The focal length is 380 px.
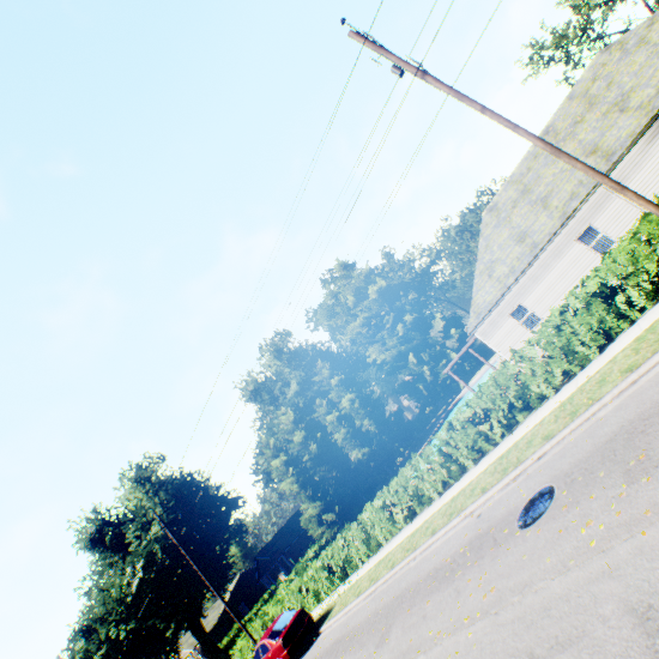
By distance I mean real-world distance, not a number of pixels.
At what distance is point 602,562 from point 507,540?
3119 mm

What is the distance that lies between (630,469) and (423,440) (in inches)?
1521

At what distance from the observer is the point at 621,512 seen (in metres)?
5.50

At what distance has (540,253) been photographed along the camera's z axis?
18873mm

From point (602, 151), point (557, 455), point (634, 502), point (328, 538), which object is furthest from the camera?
point (328, 538)

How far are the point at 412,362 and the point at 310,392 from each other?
49.4ft

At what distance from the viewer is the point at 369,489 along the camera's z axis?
134 ft

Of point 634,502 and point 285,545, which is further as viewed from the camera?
point 285,545

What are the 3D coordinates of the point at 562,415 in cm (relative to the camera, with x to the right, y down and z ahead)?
(631, 230, 1013)

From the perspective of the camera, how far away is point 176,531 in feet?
147

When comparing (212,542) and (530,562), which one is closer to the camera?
(530,562)

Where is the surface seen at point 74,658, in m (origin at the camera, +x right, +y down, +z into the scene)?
(-24.75, 32.13, 40.05)

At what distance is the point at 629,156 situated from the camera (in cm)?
1623

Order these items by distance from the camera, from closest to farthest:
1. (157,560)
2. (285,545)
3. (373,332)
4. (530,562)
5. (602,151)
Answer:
(530,562), (602,151), (157,560), (285,545), (373,332)

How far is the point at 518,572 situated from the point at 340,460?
116ft

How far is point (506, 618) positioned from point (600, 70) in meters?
24.9

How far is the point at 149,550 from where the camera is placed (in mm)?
40016

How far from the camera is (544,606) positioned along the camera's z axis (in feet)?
18.1

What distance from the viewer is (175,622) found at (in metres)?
41.5

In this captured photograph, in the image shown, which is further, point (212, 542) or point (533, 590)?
point (212, 542)

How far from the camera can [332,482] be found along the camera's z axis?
40.7 m

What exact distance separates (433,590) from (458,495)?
14.2 feet

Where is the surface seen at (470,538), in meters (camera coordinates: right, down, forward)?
(3.65, 5.36, 9.90)
